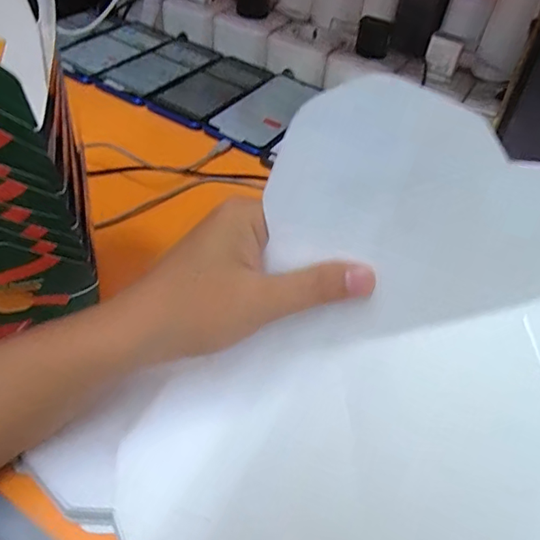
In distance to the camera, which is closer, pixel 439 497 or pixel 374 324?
pixel 439 497

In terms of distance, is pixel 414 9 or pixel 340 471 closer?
pixel 340 471

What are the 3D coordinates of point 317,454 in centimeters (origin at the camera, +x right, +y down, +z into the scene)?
(2.2, 8.6, 22.3)

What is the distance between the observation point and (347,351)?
0.759 feet

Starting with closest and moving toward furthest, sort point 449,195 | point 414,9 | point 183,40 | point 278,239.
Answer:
point 449,195
point 278,239
point 414,9
point 183,40

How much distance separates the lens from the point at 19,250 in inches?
8.67

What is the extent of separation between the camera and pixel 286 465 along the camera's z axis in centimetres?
22.5

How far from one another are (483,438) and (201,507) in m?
0.131

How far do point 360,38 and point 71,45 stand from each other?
1.136 feet

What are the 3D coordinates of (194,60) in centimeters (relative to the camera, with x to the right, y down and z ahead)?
(-9.6, -26.6, 61.0)

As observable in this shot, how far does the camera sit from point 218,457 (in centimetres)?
23.3

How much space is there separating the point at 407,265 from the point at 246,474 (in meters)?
0.123

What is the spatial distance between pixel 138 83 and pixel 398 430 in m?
0.492

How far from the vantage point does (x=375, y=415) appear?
0.220m

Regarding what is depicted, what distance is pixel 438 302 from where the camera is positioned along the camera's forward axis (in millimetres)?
216

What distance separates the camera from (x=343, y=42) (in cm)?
58.7

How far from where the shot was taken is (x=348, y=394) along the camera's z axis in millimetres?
226

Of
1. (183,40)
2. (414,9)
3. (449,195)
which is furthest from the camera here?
(183,40)

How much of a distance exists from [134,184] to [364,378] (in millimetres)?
311

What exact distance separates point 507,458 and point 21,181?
0.749ft

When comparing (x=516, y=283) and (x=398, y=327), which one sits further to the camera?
(x=398, y=327)

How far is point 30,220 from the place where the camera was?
0.211m

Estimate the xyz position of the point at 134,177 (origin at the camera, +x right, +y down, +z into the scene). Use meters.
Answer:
(-0.129, -0.087, 0.456)
